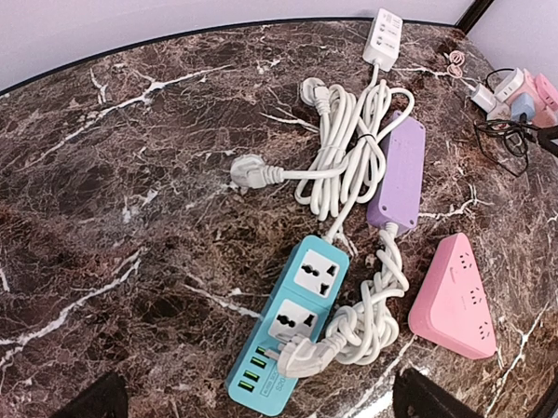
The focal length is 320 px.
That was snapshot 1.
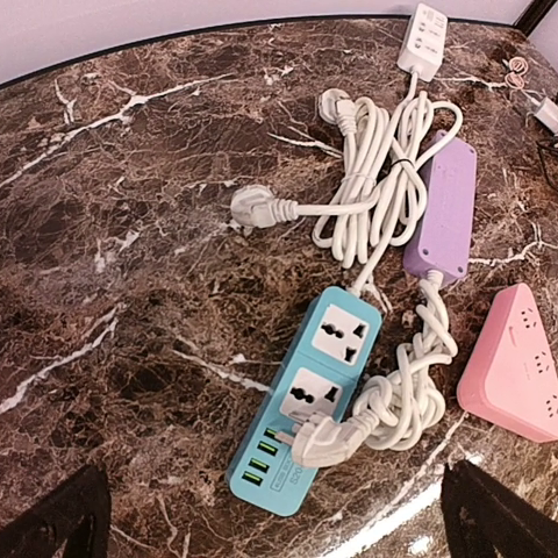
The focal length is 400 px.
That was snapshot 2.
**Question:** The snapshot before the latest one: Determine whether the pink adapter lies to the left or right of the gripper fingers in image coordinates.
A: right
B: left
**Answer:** A: right

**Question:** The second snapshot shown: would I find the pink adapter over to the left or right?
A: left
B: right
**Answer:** B: right

